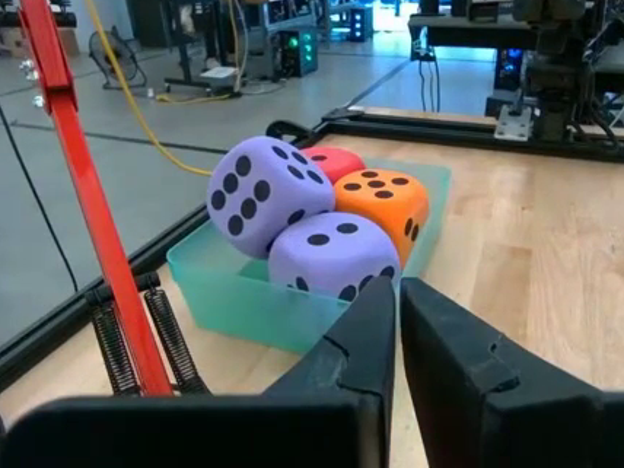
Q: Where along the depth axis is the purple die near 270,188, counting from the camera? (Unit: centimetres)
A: 37.9
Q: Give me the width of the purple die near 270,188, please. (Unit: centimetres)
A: 9.3
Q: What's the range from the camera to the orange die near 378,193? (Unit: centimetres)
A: 43.3
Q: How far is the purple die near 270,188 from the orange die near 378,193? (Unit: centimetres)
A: 10.5
